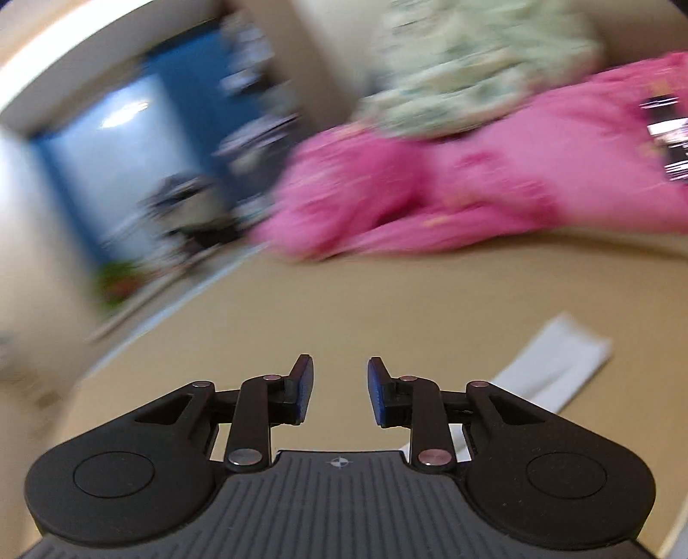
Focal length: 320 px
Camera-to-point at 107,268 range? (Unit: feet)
6.1 ft
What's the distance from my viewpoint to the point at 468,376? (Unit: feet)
1.3 ft
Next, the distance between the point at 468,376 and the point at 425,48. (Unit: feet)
2.7 ft
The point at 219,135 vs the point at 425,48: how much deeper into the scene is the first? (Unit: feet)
5.1 ft
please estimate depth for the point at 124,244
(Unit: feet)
7.0 ft
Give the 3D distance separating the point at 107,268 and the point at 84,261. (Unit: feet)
1.0 ft
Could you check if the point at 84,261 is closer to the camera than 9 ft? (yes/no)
yes
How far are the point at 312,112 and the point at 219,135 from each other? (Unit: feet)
2.9 ft
